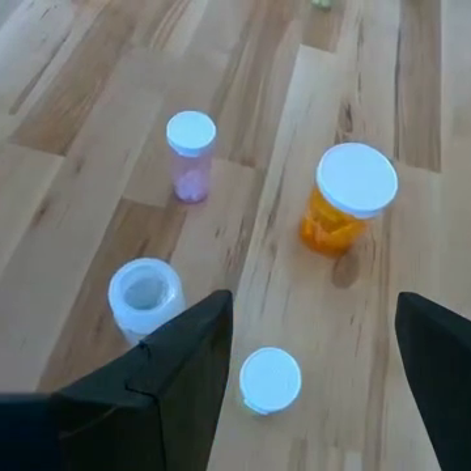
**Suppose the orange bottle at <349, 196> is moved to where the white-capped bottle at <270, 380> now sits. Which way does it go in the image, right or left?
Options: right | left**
left

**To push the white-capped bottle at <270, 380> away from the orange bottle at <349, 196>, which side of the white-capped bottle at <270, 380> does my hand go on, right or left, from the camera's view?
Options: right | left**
right

